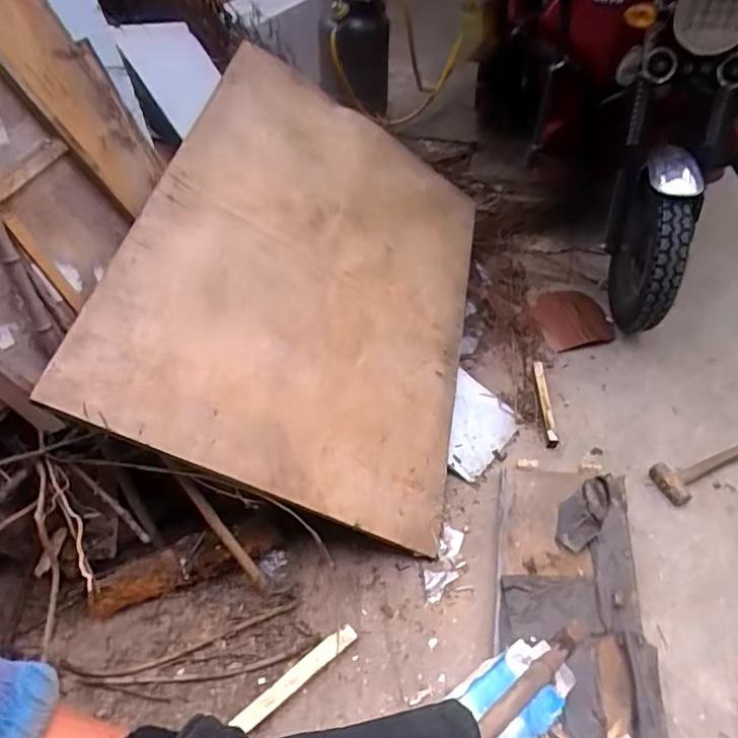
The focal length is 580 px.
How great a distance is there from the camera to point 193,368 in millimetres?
1149

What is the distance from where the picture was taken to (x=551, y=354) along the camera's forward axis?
65.38 inches

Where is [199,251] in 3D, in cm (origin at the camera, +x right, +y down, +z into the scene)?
(-36.6, -25.2, 124.4)

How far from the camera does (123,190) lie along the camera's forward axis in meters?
1.48

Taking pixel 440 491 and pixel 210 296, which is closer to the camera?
pixel 210 296

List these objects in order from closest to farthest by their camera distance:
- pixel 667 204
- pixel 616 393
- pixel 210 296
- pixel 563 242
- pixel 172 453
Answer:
1. pixel 172 453
2. pixel 210 296
3. pixel 667 204
4. pixel 616 393
5. pixel 563 242

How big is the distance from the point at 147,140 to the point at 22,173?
1.221 ft

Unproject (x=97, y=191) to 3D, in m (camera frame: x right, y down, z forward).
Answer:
(-0.607, -0.398, 1.292)

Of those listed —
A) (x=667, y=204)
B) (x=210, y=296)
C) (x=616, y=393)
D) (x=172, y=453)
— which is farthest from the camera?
(x=616, y=393)

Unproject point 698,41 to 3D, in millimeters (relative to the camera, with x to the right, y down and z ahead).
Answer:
(742, -738, 1298)

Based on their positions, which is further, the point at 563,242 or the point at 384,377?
the point at 563,242

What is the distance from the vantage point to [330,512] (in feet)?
4.03

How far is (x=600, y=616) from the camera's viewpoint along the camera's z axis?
1170 millimetres

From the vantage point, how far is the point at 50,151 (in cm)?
115.9

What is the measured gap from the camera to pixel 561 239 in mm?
1903

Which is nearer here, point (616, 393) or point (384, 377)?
point (384, 377)

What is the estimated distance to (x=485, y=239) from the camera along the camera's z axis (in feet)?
6.30

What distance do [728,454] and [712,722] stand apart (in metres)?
0.61

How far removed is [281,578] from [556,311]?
43.28 inches

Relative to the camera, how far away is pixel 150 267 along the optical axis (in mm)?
1207

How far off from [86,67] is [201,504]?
106.1 cm

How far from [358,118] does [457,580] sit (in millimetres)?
1163

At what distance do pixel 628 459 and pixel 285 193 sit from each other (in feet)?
3.53
